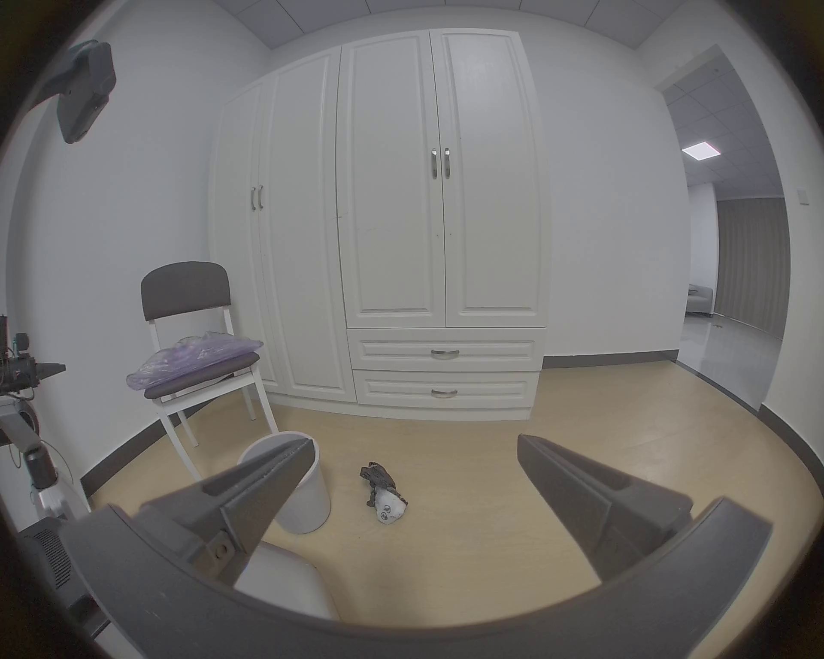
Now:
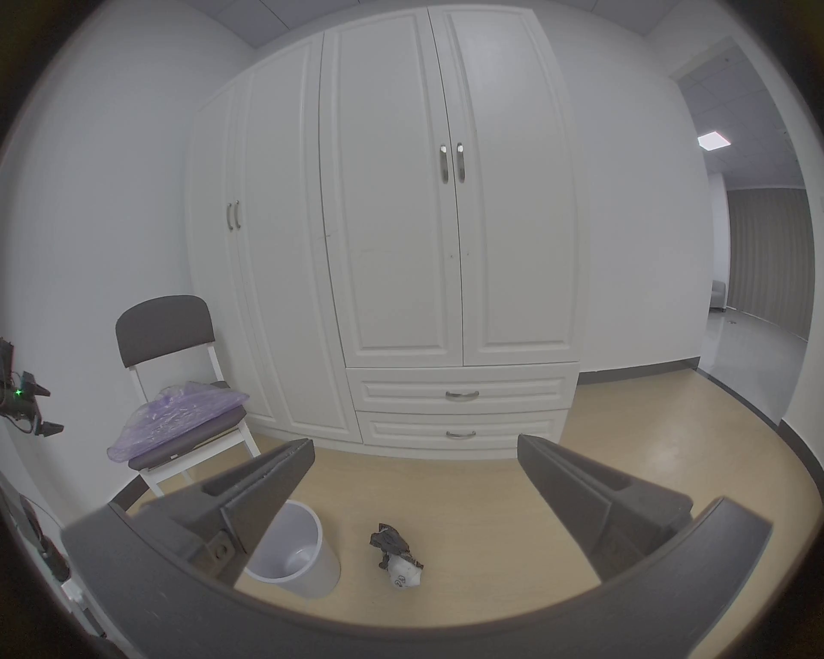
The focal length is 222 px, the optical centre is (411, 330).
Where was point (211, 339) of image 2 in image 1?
[228, 302]
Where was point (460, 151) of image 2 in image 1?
[447, 154]
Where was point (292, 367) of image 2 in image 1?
[299, 330]
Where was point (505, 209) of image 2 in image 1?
[481, 200]
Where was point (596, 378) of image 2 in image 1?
[574, 362]
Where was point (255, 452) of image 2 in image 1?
[262, 395]
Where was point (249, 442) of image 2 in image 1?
[259, 386]
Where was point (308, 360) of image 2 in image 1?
[314, 322]
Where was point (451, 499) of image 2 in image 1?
[435, 450]
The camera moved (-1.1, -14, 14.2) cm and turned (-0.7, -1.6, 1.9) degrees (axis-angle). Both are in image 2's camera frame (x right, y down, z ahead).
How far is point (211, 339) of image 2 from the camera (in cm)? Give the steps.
In image 1: (228, 302)
Lens distortion: too large to triangulate
Depth ≈ 68.2 cm
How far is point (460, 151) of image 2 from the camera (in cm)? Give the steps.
In image 1: (447, 154)
Lens distortion: too large to triangulate
Depth ≈ 49.9 cm
